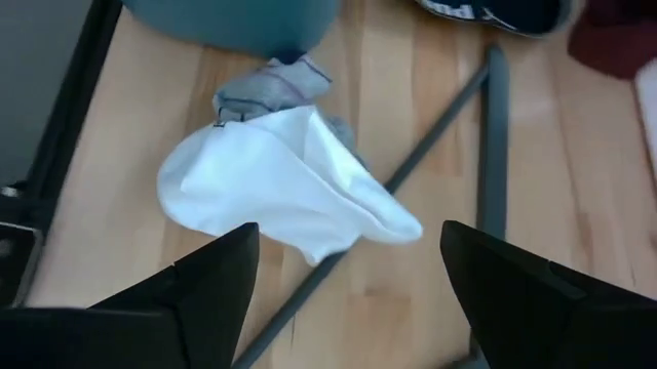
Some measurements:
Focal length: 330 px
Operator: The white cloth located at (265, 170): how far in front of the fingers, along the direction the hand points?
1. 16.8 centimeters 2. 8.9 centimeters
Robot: 2
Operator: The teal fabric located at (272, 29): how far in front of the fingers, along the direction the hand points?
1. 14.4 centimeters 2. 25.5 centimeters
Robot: 1
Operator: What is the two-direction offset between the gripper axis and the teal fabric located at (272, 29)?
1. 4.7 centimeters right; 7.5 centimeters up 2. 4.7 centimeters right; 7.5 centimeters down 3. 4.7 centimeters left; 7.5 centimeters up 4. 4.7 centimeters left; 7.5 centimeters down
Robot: 3
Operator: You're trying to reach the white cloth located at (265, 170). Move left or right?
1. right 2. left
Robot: 2
